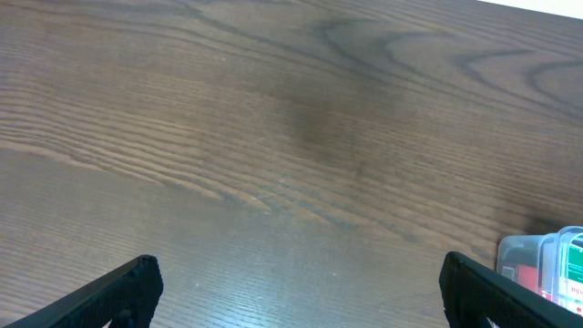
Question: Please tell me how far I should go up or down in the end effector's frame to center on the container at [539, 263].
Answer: Down by 14.7 centimetres

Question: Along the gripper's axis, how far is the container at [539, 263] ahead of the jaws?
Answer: 15.0 centimetres

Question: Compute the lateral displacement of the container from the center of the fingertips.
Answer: Right by 24.8 centimetres

